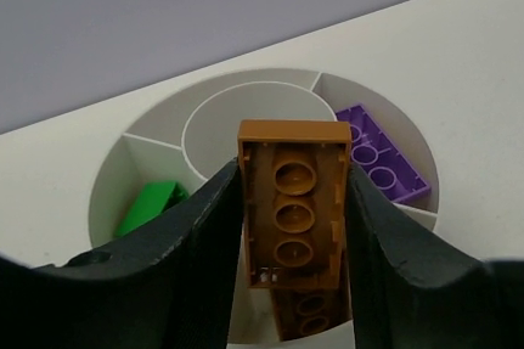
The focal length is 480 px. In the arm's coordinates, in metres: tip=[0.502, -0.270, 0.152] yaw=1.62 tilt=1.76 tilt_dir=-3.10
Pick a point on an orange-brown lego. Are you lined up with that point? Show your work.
Orange-brown lego: at (294, 161)
Spot straight below the gripper: (294, 171)
Offset right in the image ≈ 0.001 m
Offset up in the image ≈ -0.009 m (measured in the arm's xy plane; from this camera angle, the point appears above the landing spot)
Image right, in the arm's axes = (cos(yaw), sin(yaw)) = (cos(1.62), sin(1.62)) = (-0.049, 0.999)
Image up, in the arm's axes = (-sin(yaw), cos(yaw)) = (-0.999, -0.049)
Move = offset right × image right + offset up × image up = 0.001 × (-0.049, 0.999) + (-0.009) × (-0.999, -0.049) = (0.009, 0.001) m
Goal = tip + move = (0.502, -0.270) + (0.009, 0.001) = (0.511, -0.269) m
Length of the move = √(0.009² + 0.001²) = 0.009 m
Lined up (within 0.02 m)? 0.009 < 0.02, so yes
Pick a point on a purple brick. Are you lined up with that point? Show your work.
Purple brick: at (389, 169)
Spot straight below the gripper: (294, 171)
Offset right in the image ≈ 0.040 m
Offset up in the image ≈ 0.051 m
Image right, in the arm's axes = (cos(yaw), sin(yaw)) = (cos(1.62), sin(1.62)) = (-0.049, 0.999)
Image up, in the arm's axes = (-sin(yaw), cos(yaw)) = (-0.999, -0.049)
Move = offset right × image right + offset up × image up = 0.040 × (-0.049, 0.999) + 0.051 × (-0.999, -0.049) = (-0.053, 0.037) m
Goal = tip + move = (0.502, -0.270) + (-0.053, 0.037) = (0.449, -0.233) m
Length of the move = √((-0.053)² + 0.037²) = 0.065 m
Lined up (within 0.02 m)? 0.065 ≥ 0.02, so no
